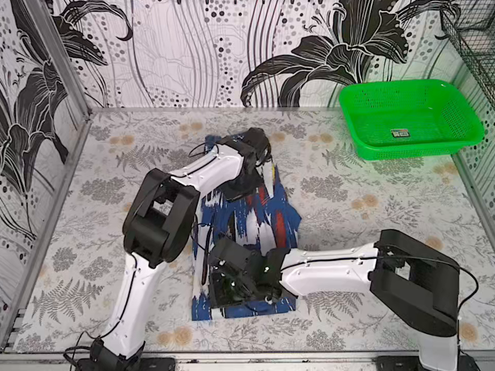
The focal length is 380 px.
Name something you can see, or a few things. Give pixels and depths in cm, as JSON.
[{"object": "green plastic basket", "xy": [382, 123], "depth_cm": 118.5}]
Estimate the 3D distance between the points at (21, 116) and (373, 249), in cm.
87.0
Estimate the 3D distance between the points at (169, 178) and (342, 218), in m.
0.549
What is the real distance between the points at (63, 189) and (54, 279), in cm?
29.2
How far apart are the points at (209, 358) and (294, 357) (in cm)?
17.6
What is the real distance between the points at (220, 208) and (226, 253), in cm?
30.5
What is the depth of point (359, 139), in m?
1.035
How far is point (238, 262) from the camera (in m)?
0.677
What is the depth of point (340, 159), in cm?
111.4
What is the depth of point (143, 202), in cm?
59.7
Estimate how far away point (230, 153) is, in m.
0.743
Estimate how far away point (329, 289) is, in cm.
57.2
